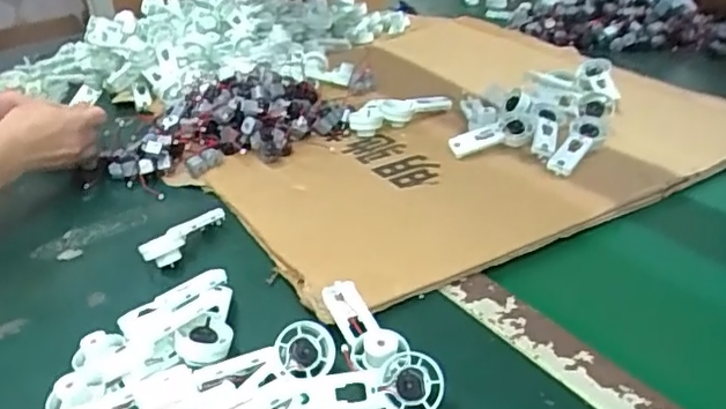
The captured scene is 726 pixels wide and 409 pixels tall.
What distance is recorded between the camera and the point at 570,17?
105.2 centimetres

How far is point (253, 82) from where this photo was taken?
0.811m

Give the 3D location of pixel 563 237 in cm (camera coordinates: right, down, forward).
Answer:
(17.6, 2.9, 59.5)

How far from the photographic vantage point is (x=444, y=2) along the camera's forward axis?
157.2 cm

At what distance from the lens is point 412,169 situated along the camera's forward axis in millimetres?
726

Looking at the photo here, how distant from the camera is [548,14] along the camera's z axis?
1072 mm

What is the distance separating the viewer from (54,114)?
2.467 ft

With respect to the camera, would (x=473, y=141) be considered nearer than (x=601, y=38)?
Yes

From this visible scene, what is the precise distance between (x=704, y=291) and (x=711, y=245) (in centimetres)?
4.7

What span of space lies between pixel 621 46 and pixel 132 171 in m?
0.727

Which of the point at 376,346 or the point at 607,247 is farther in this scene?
the point at 607,247

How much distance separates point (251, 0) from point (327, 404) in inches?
34.28

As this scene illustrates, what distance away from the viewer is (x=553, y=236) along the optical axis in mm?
590

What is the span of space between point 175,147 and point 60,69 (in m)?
0.524

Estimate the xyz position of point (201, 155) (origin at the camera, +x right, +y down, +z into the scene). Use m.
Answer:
(-0.191, -0.058, 0.804)

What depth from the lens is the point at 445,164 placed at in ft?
2.377

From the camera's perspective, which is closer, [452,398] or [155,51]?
[452,398]

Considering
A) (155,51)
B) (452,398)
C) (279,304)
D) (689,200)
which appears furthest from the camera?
(155,51)

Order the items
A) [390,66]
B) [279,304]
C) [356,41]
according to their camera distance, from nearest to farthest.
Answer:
[279,304]
[390,66]
[356,41]

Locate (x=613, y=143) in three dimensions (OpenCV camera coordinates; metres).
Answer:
(0.255, -0.062, 0.690)

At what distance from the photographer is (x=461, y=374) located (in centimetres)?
45.0

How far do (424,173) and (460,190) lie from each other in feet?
0.179

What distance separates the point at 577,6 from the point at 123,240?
795 millimetres
